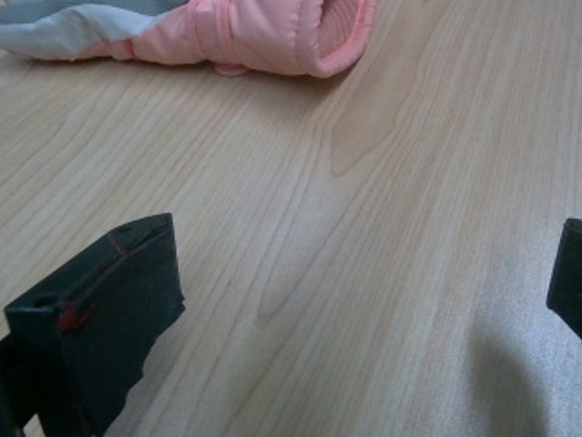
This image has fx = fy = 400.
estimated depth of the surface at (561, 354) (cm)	10
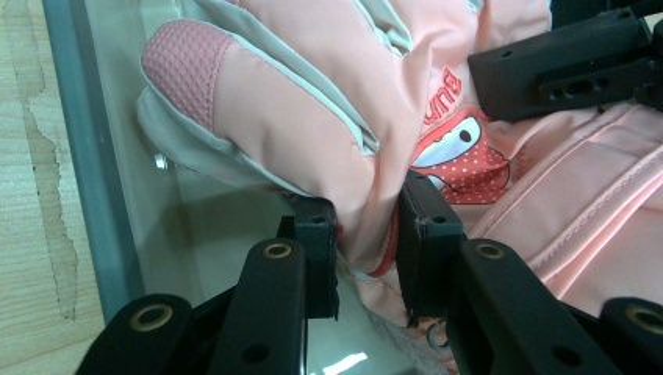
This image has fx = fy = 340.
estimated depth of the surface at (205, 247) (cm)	14
